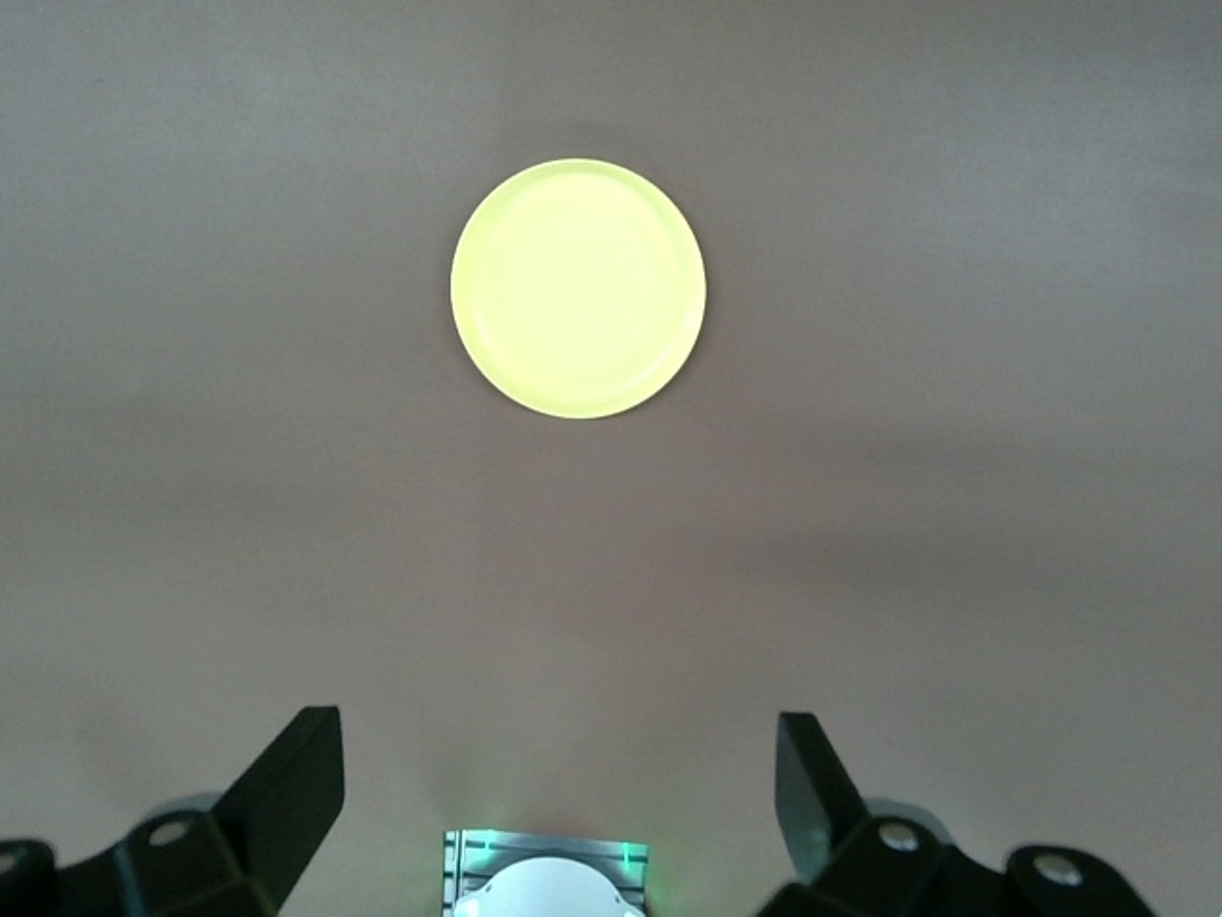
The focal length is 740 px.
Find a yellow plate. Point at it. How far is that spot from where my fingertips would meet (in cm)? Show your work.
Where the fingertips would meet: at (567, 730), depth ≈ 16.4 cm
Yellow plate: at (579, 268), depth ≈ 54.6 cm
Forward = object depth - fingertip depth = 54.6 - 16.4 = 38.2 cm
Right of the fingertips ≈ -1.6 cm
Down from the fingertips ≈ -20.2 cm
Distance = √(forward² + right² + down²) = √(38.2² + (-1.6)² + (-20.2)²) = 43.2 cm
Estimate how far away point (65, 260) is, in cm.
54.7
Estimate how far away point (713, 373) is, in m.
0.569
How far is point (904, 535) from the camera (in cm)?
60.6
